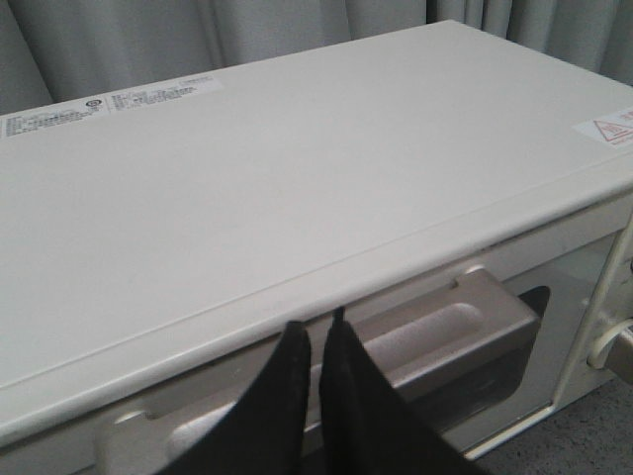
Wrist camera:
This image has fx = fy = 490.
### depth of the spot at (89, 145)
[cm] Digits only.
22.5

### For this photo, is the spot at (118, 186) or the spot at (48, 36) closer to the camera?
spot at (118, 186)

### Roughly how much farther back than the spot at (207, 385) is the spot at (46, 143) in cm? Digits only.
9.1

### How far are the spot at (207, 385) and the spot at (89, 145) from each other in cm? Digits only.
14.0

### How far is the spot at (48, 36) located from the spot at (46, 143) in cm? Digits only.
22.6

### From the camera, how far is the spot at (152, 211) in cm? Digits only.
18.1

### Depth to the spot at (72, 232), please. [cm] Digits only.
17.3

